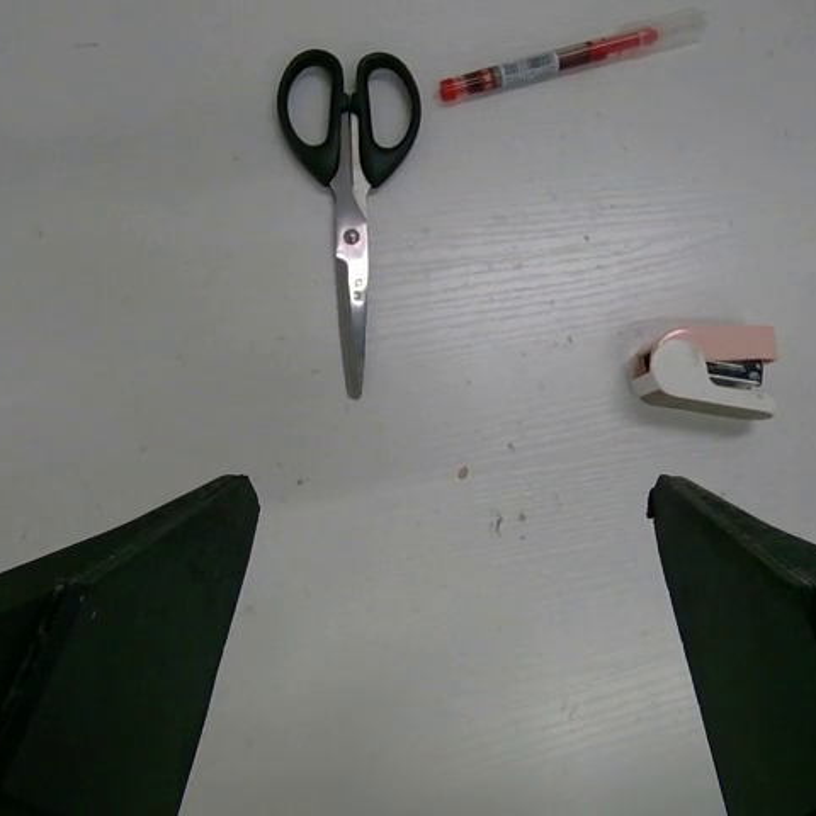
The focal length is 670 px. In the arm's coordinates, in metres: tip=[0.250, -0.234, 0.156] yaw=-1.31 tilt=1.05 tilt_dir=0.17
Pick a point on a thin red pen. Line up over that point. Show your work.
Thin red pen: pixel (551, 63)
Spot straight below the gripper: (416, 505)
Error right in the picture ≈ 0.062 m
Error up in the picture ≈ 0.208 m
Picture right, in the arm's axes = (cos(yaw), sin(yaw)) = (cos(-1.31), sin(-1.31)) = (0.258, -0.966)
Picture up, in the arm's axes = (-sin(yaw), cos(yaw)) = (0.966, 0.258)
Move = error right * picture right + error up * picture up = 0.062 * (0.258, -0.966) + 0.208 * (0.966, 0.258) = (0.217, -0.006) m
New position = tip + move = (0.250, -0.234) + (0.217, -0.006) = (0.467, -0.240) m
Length of the move = sqrt(0.217^2 + (-0.006)^2) = 0.217 m
Lined up already (within 0.02 m)? 0.217 >= 0.02, so no
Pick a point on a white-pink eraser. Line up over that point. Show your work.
White-pink eraser: pixel (708, 369)
Spot straight below the gripper: (416, 505)
Error right in the picture ≈ 0.127 m
Error up in the picture ≈ 0.059 m
Picture right, in the arm's axes = (cos(yaw), sin(yaw)) = (cos(-1.31), sin(-1.31)) = (0.258, -0.966)
Picture up, in the arm's axes = (-sin(yaw), cos(yaw)) = (0.966, 0.258)
Move = error right * picture right + error up * picture up = 0.127 * (0.258, -0.966) + 0.059 * (0.966, 0.258) = (0.090, -0.107) m
New position = tip + move = (0.250, -0.234) + (0.090, -0.107) = (0.340, -0.341) m
Length of the move = sqrt(0.090^2 + (-0.107)^2) = 0.140 m
Lined up already (within 0.02 m)? 0.140 >= 0.02, so no
